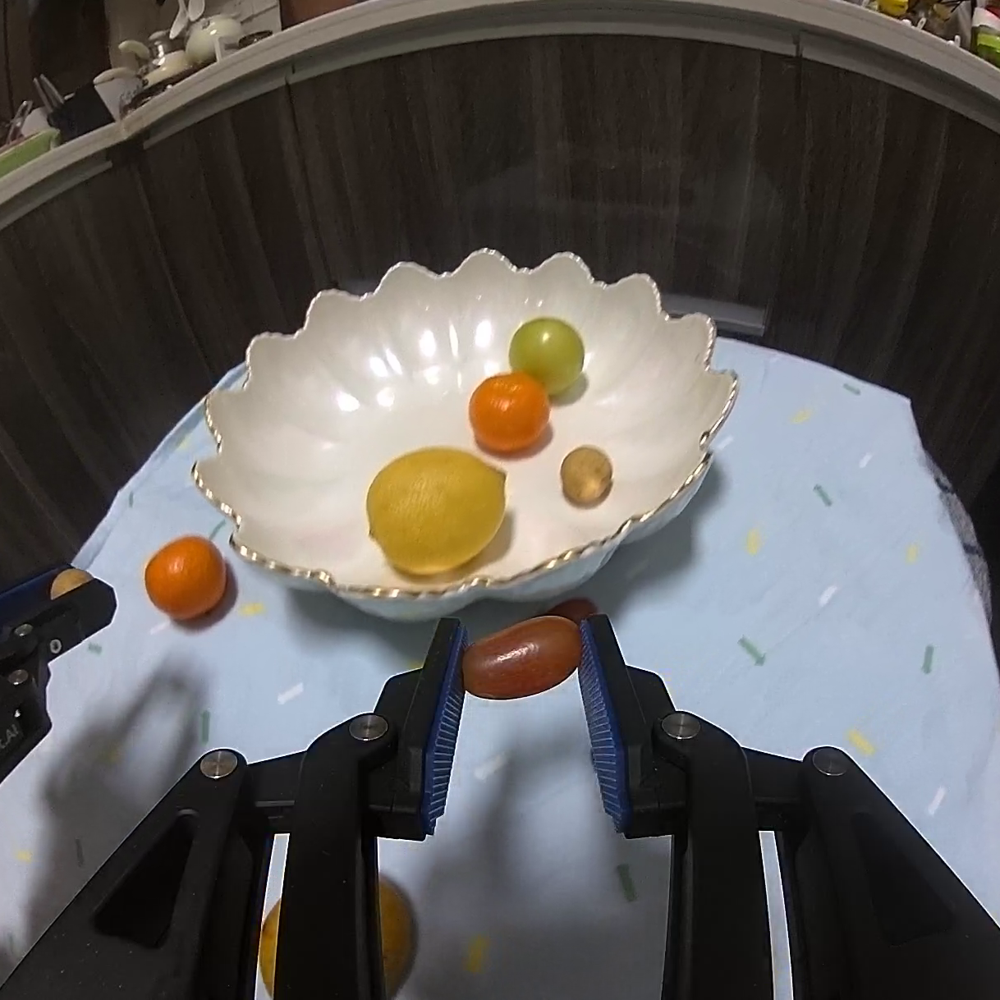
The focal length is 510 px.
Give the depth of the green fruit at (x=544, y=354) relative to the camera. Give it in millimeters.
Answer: Approx. 291 mm.
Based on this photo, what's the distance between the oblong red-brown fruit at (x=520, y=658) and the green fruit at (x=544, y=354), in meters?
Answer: Approx. 0.217 m.
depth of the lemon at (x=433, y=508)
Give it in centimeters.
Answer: Approx. 20.1 cm.
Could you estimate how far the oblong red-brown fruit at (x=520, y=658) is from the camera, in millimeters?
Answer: Approx. 112 mm.
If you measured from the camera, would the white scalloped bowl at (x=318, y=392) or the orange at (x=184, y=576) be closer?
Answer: The orange.
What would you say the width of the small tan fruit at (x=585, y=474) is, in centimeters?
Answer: Approx. 2.5 cm.
